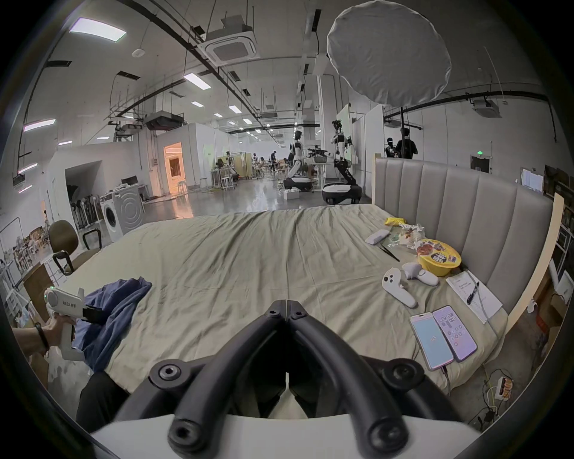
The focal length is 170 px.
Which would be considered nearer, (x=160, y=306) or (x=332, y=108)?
(x=160, y=306)

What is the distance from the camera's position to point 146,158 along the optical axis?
17.029 ft

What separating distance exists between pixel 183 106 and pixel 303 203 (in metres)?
7.31

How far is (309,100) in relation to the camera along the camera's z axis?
5.85 metres

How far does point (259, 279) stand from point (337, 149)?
2695 mm

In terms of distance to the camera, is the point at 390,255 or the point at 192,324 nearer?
the point at 192,324

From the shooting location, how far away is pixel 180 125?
18.210ft

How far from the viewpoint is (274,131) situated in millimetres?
6619

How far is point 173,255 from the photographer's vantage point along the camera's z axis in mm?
636

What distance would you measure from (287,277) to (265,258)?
0.439ft

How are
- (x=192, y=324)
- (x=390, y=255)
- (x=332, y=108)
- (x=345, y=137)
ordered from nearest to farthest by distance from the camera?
(x=192, y=324) < (x=390, y=255) < (x=345, y=137) < (x=332, y=108)

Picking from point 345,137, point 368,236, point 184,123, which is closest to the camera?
point 368,236

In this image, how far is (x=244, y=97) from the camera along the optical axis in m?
6.09

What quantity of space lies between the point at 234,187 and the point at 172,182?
3216 mm

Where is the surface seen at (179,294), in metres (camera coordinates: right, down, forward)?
(-0.323, 0.196, 0.421)

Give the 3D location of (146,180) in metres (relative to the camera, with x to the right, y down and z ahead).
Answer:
(-6.070, -2.121, 5.487)

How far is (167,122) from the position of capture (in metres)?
4.81

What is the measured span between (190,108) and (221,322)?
28.476 ft

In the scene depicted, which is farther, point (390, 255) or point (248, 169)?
point (248, 169)

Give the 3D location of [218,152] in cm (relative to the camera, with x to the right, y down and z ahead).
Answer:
(-306.8, -345.8, 668.2)

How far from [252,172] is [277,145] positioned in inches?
64.20

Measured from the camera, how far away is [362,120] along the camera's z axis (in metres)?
2.90

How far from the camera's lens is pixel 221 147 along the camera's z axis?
664.7 cm
